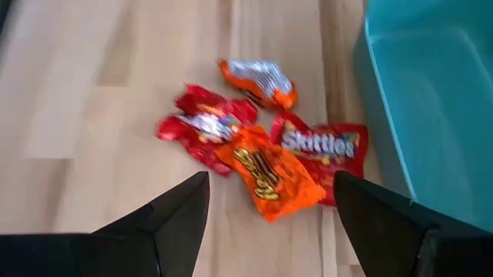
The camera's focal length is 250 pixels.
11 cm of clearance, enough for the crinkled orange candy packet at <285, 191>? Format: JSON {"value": true}
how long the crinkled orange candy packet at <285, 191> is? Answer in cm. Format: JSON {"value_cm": 7.3}
